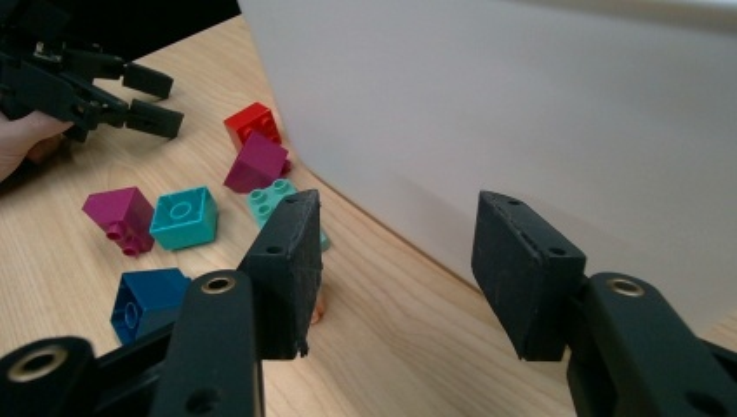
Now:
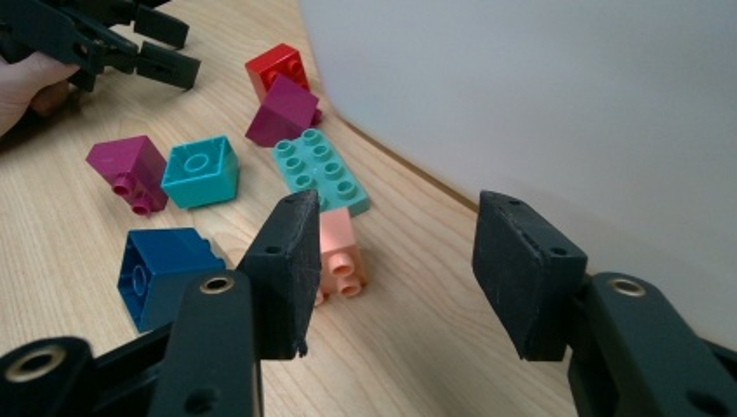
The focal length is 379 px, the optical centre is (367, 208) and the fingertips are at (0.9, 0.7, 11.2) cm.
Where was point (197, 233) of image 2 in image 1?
[181, 272]
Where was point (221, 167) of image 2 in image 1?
[202, 214]
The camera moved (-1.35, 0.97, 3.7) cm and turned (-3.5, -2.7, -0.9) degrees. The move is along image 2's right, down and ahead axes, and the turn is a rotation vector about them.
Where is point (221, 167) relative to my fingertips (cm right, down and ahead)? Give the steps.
Same point in image 1: (202, 214)
Lens distortion: small
With the camera's turn undone = (202, 214) rotated by (3.5, 2.7, 0.9) degrees = (223, 189)
Parallax in y = 189 − 167 = 22 px
Pixels from centre = 189 − 208 = -19 px
Depth = (focal length × move down − pixels from centre × move ahead) ÷ parallax = (379 × 0.97 − (-19) × 3.7) ÷ 22 = (367.63 − (-70.3)) ÷ 22 = 437.93 ÷ 22 = 19.9 cm
Right of the camera = (x − centre x) × depth ÷ focal length = (221 − 367) × 19.9 ÷ 379 = -7.7 cm
Down from the camera = (y − centre y) × depth ÷ focal length = (167 − 208) × 19.9 ÷ 379 = -2.2 cm
From the fingertips = (right, down, depth) − fingertips = (-7.7, -2.2, 19.9) − (0.9, 0.7, 11.2) = (-8.6, -2.9, 8.7) cm
Would closing now pinch that exact spot? no
